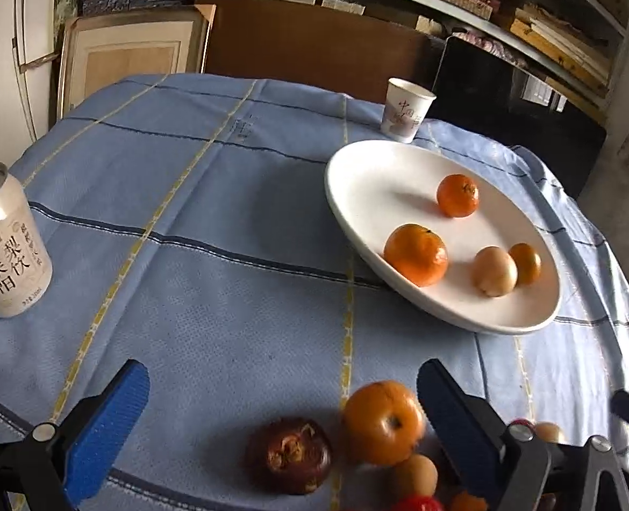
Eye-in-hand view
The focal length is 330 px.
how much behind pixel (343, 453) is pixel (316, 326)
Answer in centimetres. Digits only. 5.4
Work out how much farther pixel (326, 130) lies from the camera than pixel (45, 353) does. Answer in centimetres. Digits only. 28.6
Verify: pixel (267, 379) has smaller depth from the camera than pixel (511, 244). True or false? true
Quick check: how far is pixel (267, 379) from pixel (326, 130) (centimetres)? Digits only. 35.1
